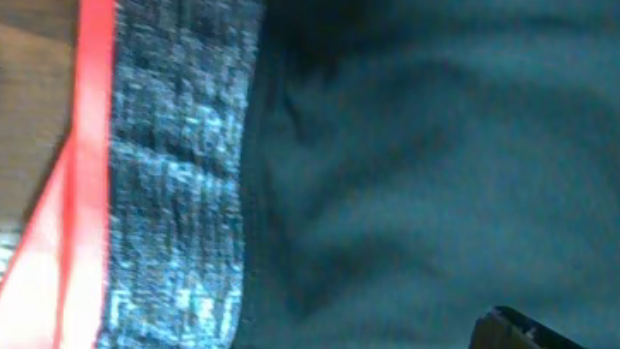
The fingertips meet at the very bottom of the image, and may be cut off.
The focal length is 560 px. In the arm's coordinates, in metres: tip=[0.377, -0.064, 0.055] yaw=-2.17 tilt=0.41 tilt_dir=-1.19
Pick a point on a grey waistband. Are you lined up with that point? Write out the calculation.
Grey waistband: at (179, 176)
Where the gripper would land: (187, 257)
Offset right in the picture ≈ -0.001 m
Offset up in the picture ≈ 0.019 m
Picture right, in the arm's axes = (cos(yaw), sin(yaw)) = (cos(-2.17), sin(-2.17)) = (-0.564, -0.826)
Picture up, in the arm's axes = (-sin(yaw), cos(yaw)) = (0.826, -0.564)
Move = offset right × picture right + offset up × picture up = -0.001 × (-0.564, -0.826) + 0.019 × (0.826, -0.564) = (0.016, -0.010) m
Target = tip + move = (0.377, -0.064) + (0.016, -0.010) = (0.393, -0.074) m
Length of the move = √(0.016² + (-0.010)²) = 0.019 m
Lined up (within 0.02 m)? 0.019 < 0.02, so yes
